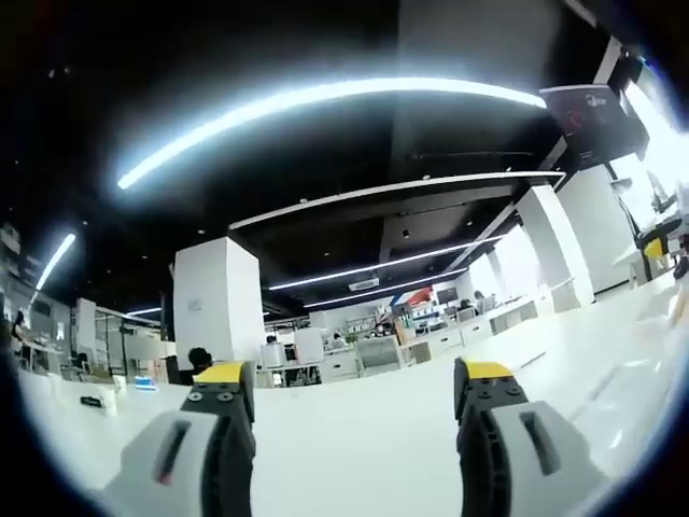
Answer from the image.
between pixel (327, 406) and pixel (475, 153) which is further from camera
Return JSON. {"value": "pixel (475, 153)"}
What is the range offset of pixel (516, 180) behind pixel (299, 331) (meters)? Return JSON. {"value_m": 0.84}
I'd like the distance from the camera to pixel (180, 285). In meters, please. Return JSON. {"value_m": 2.73}
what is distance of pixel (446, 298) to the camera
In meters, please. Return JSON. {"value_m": 4.84}
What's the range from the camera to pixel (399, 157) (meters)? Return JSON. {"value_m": 2.70}
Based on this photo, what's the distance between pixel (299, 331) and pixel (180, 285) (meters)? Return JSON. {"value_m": 2.07}
